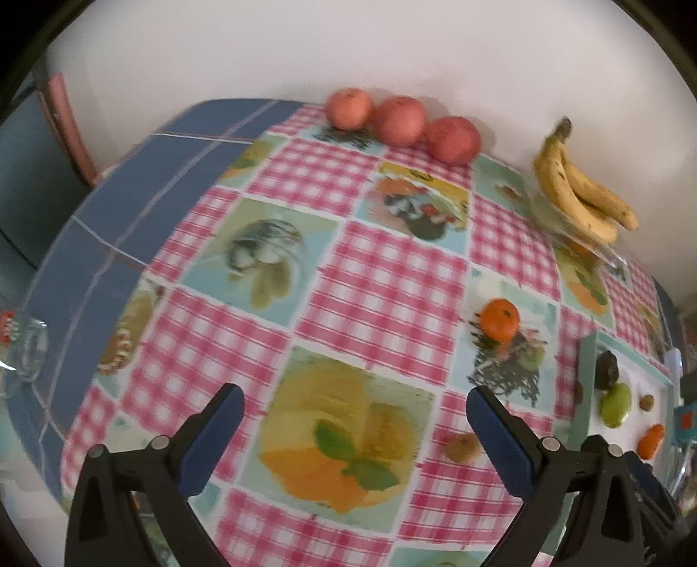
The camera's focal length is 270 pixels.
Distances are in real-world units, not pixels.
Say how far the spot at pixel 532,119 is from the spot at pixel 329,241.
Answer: approximately 374mm
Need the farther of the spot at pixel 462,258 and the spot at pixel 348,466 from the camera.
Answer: the spot at pixel 462,258
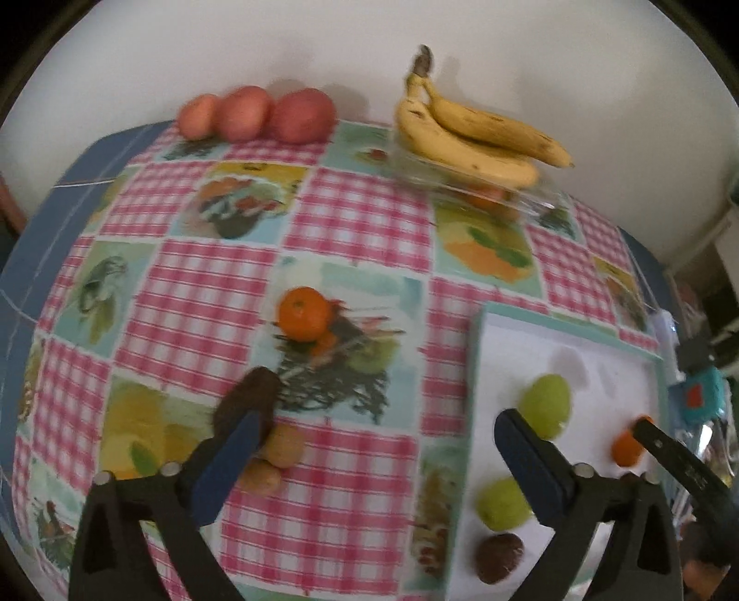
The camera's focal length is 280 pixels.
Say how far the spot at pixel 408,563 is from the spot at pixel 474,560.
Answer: approximately 50mm
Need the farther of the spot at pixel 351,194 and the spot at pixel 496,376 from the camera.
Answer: the spot at pixel 351,194
